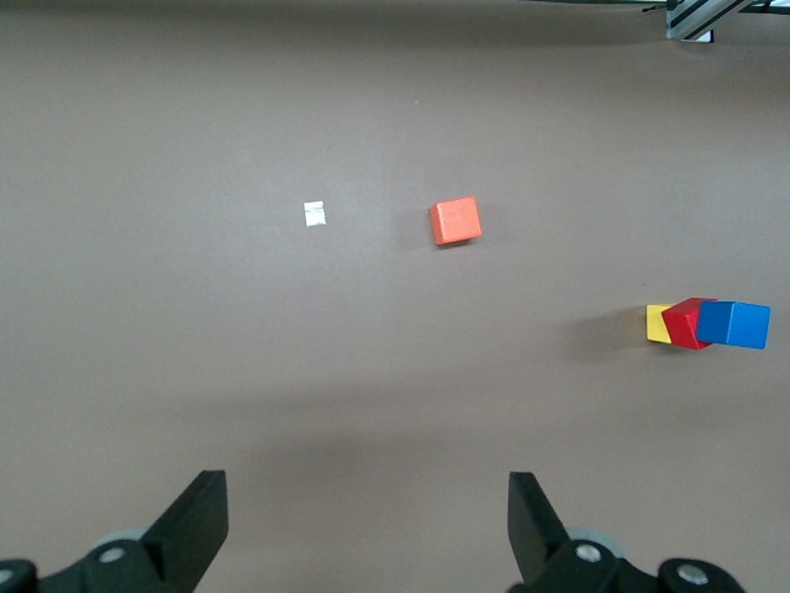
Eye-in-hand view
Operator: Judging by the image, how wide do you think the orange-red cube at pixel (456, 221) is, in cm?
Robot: around 6.1 cm
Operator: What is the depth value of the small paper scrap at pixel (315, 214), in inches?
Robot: around 24.0 in
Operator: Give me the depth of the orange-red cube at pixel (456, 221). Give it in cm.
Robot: around 57.9 cm
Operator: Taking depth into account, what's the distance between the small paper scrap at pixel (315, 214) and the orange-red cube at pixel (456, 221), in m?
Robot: around 0.179 m
